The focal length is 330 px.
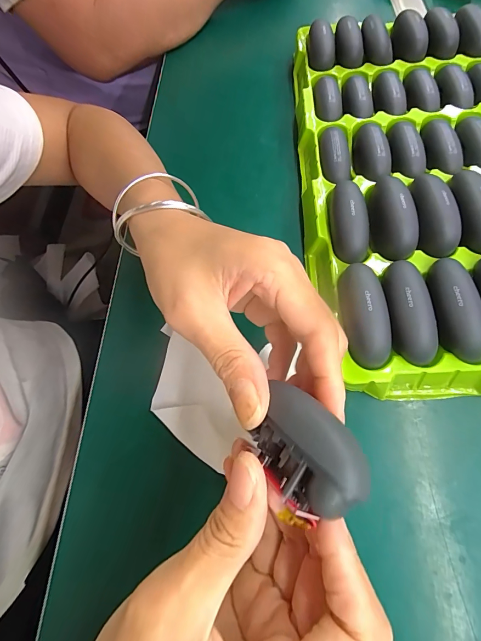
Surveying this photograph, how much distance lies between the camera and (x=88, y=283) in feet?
2.798

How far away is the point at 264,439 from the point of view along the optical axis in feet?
0.467

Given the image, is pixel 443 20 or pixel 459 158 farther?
pixel 443 20

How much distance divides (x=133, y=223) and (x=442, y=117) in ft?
0.914

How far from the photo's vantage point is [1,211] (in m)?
1.398

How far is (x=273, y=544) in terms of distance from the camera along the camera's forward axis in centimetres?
16.3

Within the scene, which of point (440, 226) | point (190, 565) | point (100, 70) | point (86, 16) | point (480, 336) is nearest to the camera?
point (190, 565)

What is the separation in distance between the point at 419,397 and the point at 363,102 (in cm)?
25.9

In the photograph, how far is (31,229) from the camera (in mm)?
1458

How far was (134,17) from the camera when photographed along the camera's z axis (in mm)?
345

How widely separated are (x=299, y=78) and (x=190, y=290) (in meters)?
0.323

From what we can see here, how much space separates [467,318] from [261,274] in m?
0.130

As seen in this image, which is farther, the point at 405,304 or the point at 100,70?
the point at 100,70

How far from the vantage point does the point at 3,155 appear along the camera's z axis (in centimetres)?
24.9

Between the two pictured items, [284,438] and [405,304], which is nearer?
[284,438]

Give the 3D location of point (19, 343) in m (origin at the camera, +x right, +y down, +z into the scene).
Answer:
(-0.236, 0.015, 0.403)

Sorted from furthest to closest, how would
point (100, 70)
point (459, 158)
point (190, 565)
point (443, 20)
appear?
1. point (100, 70)
2. point (443, 20)
3. point (459, 158)
4. point (190, 565)

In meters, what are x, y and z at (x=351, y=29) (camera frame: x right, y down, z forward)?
(0.112, -0.295, 0.276)

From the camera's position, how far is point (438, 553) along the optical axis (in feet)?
0.631

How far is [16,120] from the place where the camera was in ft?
0.812

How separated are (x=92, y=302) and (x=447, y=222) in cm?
82.5

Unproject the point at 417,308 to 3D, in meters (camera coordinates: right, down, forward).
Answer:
(0.106, -0.010, 0.185)

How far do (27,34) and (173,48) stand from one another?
23.4 cm
